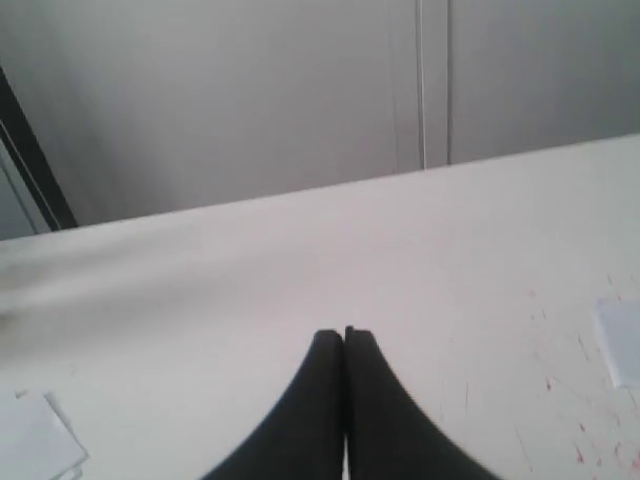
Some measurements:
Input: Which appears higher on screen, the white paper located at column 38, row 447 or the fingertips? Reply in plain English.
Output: The fingertips are higher in the 2D image.
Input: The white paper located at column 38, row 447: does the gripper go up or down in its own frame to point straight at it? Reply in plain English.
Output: Move down.
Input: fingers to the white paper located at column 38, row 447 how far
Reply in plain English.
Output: About 43.1 cm straight-line.
